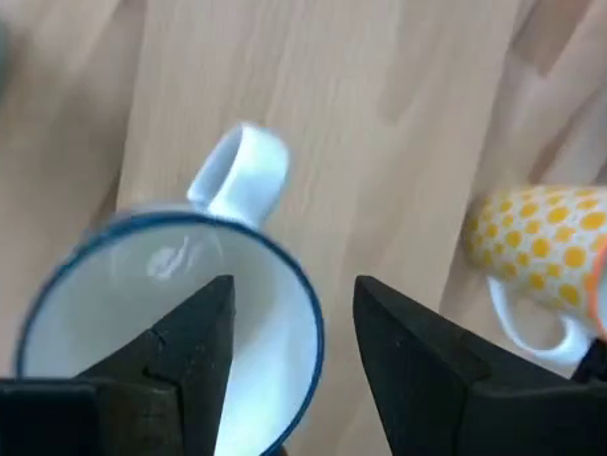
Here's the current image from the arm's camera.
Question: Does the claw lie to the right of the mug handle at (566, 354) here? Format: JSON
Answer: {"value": false}

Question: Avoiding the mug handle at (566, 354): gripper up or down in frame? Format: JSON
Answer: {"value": "up"}

